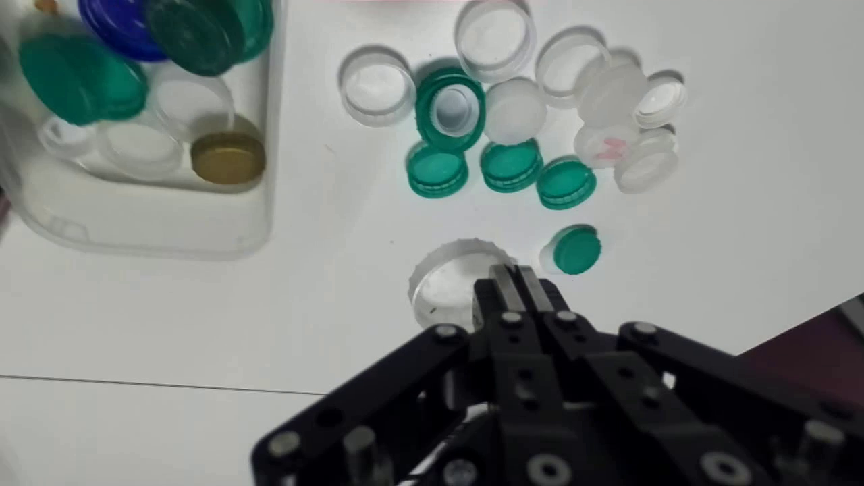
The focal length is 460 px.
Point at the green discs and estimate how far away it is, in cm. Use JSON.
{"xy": [61, 78], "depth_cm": 20.6}
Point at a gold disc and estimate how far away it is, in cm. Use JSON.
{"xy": [229, 161], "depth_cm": 25.3}
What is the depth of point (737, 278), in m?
0.480
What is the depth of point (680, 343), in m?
0.116
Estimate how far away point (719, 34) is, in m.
0.257
